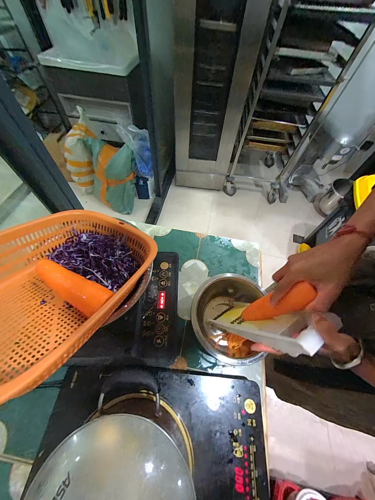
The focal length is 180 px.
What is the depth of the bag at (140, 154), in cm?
143.2
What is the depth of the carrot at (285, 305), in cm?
33.6
